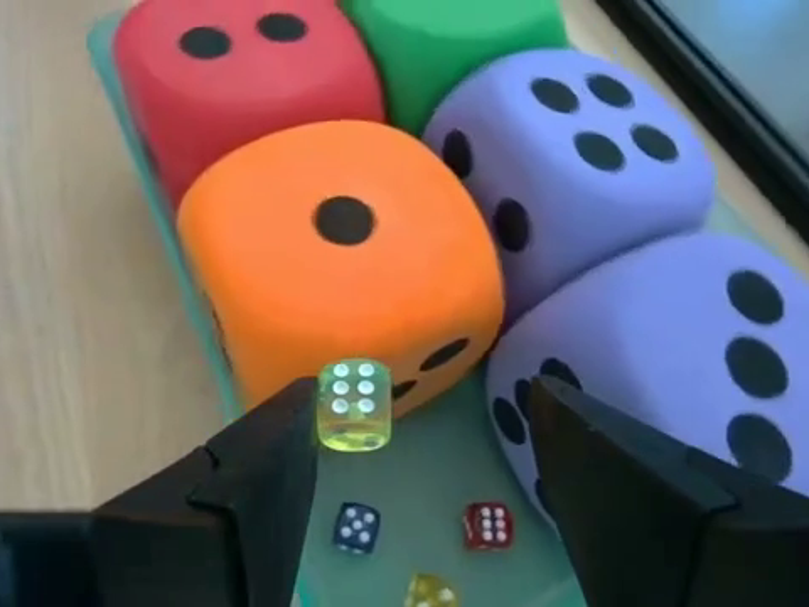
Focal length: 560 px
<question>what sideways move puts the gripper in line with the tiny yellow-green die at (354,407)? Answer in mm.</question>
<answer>About 14mm to the left.</answer>
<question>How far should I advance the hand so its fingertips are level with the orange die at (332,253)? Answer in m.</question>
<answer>Estimated 0.047m.</answer>
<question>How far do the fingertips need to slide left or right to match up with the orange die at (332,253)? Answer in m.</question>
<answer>Around 0.021m to the left.</answer>
